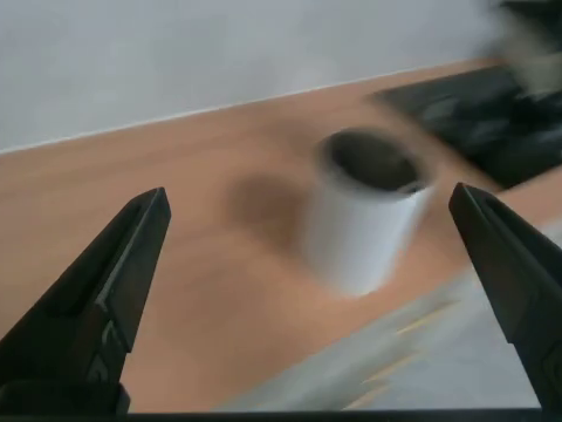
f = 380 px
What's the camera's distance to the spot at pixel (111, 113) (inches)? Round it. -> 31
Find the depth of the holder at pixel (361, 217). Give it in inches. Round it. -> 18
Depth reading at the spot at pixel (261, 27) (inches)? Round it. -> 32
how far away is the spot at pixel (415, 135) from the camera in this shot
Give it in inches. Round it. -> 36
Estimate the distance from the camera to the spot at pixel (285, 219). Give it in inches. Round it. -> 26
